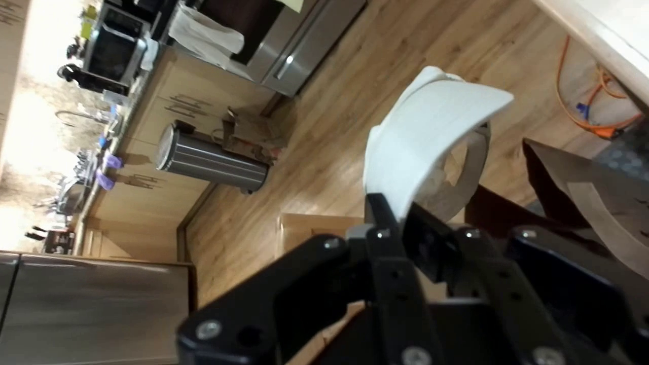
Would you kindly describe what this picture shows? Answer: A black robotic gripper holds a curved white item above a wood-look floor, in a kitchen that appears tilted on its side, with cabinets, a cluttered counter and metallic appliances.
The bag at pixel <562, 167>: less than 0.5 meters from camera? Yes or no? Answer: Yes
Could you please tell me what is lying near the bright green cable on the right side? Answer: The cable is orange, not green; a grey floor patch is near it.
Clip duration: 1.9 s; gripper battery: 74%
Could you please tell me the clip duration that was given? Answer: 1.9 s
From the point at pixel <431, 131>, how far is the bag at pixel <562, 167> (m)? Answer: 0.28 meters
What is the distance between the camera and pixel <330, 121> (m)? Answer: 2.06 meters
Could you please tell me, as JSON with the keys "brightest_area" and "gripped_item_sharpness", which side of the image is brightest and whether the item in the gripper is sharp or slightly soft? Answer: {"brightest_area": "left", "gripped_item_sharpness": "slightly soft"}
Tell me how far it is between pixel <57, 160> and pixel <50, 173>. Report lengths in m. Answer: 0.15 meters
